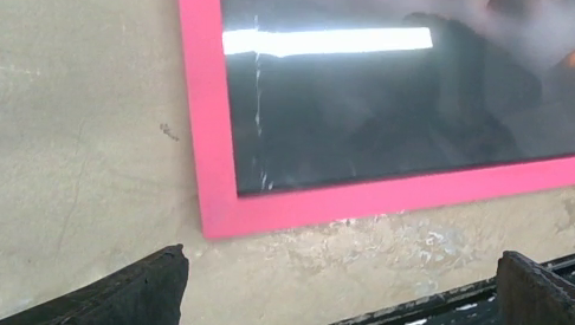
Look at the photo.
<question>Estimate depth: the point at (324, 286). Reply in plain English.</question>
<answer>Its depth is about 33.3 cm.</answer>
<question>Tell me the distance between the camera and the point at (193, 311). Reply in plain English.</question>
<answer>Roughly 31.2 cm from the viewpoint.</answer>
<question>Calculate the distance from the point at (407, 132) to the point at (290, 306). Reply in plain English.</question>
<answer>Close to 13.7 cm.</answer>
